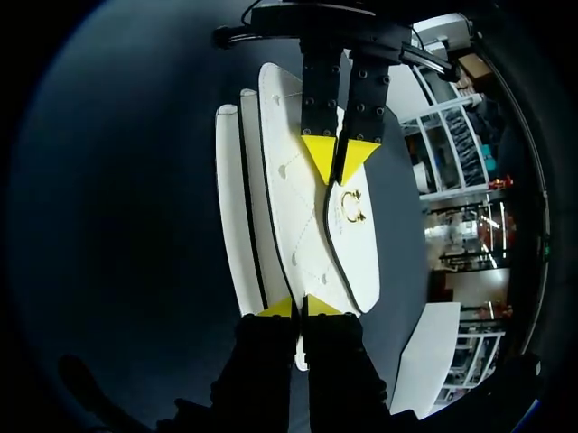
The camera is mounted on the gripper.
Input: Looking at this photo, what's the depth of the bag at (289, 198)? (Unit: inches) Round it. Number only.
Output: 4
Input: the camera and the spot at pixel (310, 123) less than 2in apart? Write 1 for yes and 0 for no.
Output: 0
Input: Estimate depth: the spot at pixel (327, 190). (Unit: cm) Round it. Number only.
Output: 14
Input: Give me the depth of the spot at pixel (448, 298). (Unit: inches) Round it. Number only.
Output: 106
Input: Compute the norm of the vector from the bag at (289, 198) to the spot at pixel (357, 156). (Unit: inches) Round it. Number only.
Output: 2
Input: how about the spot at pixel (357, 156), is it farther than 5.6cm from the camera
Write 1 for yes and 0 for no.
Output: 1
